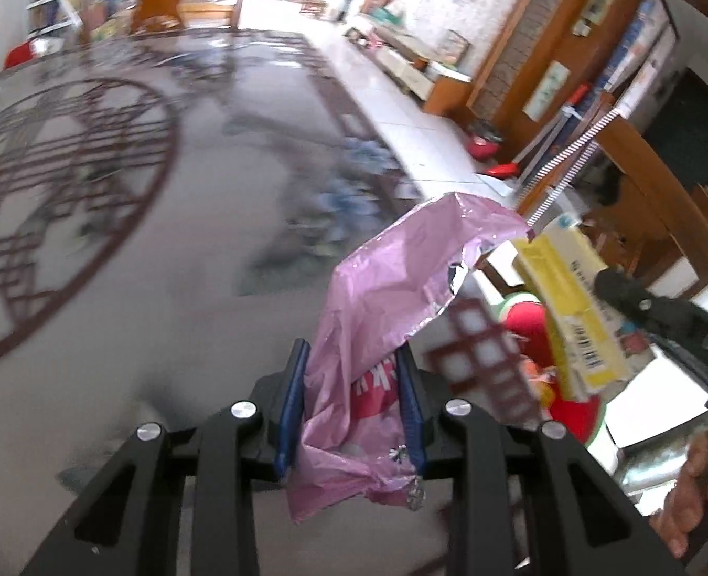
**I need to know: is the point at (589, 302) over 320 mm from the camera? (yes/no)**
no

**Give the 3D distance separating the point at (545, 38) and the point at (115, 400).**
~260.3 cm

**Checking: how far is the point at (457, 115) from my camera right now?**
~233.4 cm

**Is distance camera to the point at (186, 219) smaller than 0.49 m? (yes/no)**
yes

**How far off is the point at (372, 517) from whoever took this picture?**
~14.6 cm

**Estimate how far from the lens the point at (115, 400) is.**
~13.6 cm

